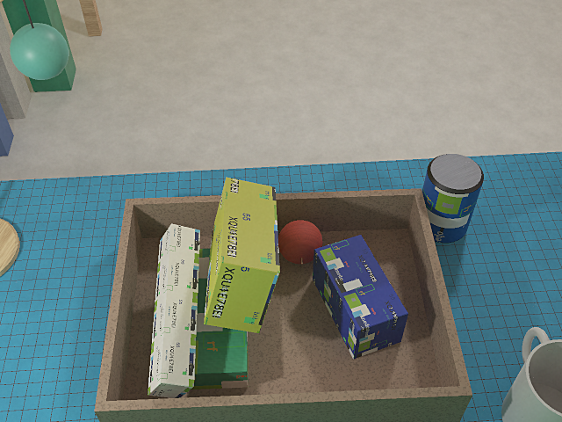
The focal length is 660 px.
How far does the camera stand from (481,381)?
79.4 cm

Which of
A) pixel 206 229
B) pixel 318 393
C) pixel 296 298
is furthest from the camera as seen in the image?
pixel 206 229

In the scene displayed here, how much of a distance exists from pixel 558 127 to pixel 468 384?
1.584 metres

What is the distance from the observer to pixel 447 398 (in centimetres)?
70.7

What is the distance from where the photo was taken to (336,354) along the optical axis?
81.5 centimetres

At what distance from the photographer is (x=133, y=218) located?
87.8 centimetres

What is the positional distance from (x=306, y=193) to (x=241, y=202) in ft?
0.438

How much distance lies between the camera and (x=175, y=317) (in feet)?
2.453

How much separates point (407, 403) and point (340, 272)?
0.178 meters

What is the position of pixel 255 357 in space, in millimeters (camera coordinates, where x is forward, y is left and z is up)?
(814, 31, -180)

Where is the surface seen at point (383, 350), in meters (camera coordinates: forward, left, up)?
(0.819, -0.127, -0.172)

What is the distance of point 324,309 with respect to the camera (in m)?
0.859

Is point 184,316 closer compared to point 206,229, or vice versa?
point 184,316

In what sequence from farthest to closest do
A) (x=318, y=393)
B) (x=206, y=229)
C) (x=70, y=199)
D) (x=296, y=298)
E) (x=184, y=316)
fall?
(x=70, y=199)
(x=206, y=229)
(x=296, y=298)
(x=184, y=316)
(x=318, y=393)

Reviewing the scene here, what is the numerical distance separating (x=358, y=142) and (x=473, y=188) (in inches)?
47.05

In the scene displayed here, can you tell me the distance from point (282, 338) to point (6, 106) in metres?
1.590

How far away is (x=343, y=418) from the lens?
73.3 cm

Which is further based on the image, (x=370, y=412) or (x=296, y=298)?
(x=296, y=298)

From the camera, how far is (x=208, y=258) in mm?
864

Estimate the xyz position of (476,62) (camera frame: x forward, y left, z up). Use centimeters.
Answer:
(229.7, -67.9, 51.4)

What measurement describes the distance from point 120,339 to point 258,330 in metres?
0.168

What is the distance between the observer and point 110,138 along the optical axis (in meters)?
2.053
